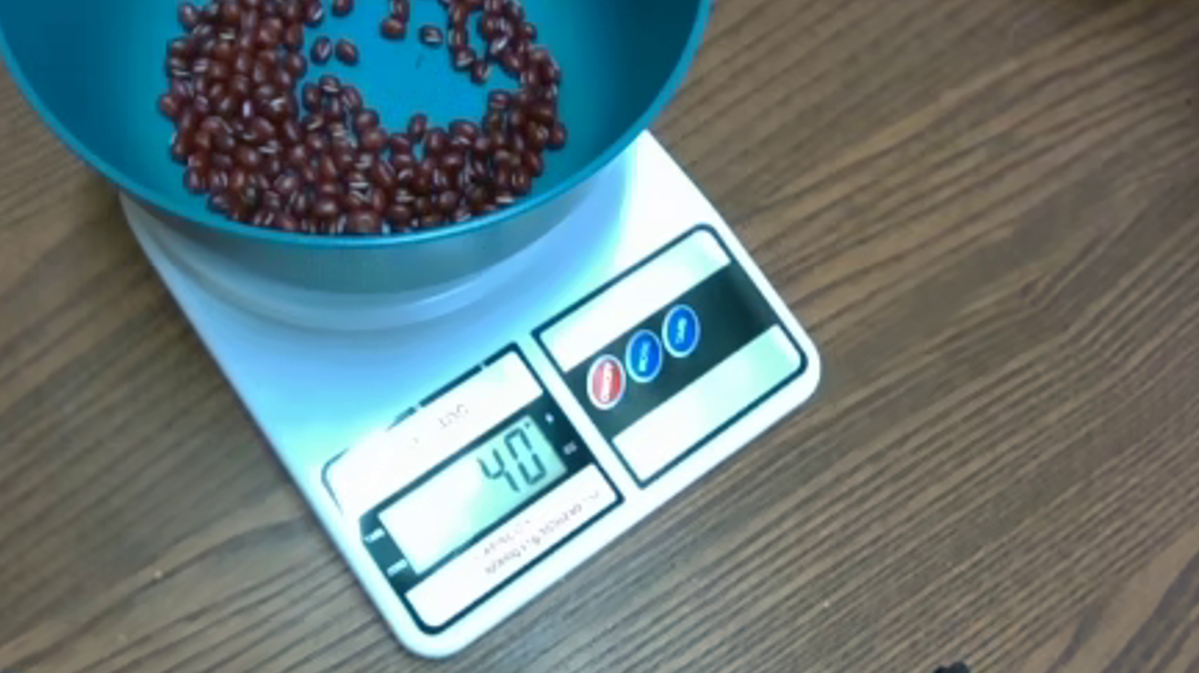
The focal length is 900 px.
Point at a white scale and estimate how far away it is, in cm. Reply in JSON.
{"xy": [491, 411], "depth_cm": 25.7}
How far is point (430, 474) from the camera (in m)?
0.25
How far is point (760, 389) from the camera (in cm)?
26.9
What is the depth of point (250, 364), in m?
0.26
